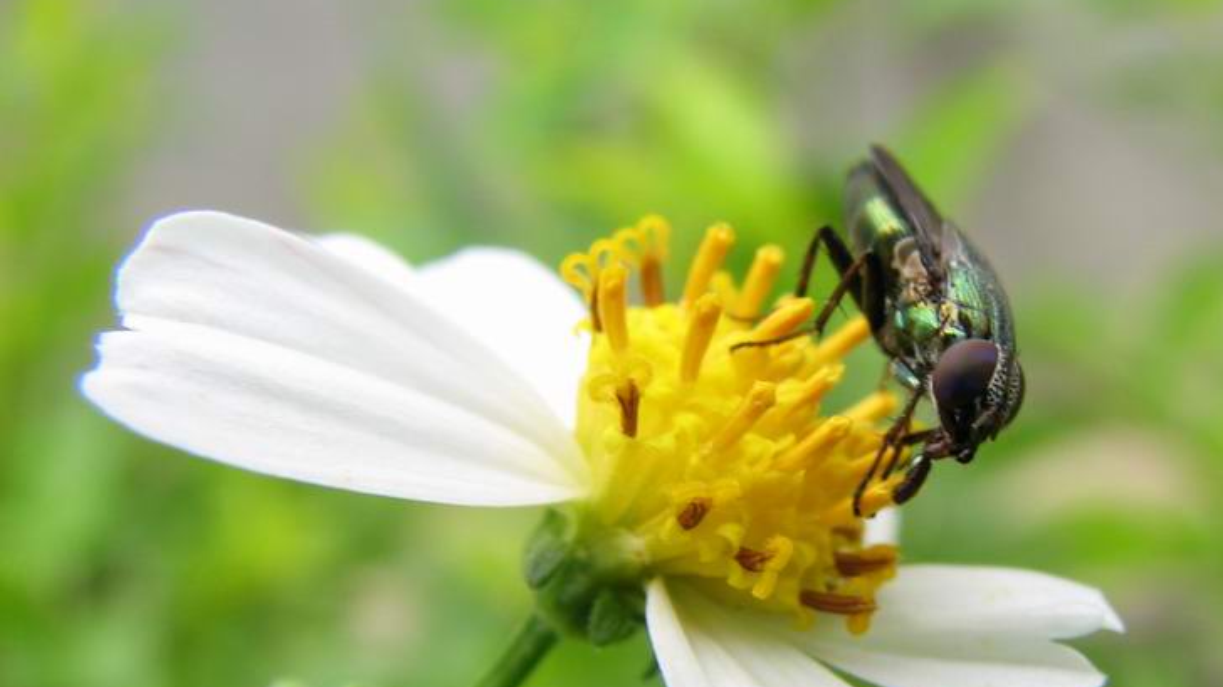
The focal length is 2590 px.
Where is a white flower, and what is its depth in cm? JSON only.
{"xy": [659, 496], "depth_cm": 6.2}
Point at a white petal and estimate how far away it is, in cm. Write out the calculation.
Position in the image: (320, 372)
Edge pixels: (118, 296), (578, 464)
Size in the image = sqrt((578 - 118)^2 + (464 - 296)^2) = 490 px
Real size: about 1.1 cm
Depth = focal length * real size / size in the image = 2590 * 1.1 / 490 = 5.8 cm
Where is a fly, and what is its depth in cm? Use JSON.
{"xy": [923, 319], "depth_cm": 6.6}
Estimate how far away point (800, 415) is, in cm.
6.4
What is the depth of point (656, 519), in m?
0.061
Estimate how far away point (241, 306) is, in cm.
5.7
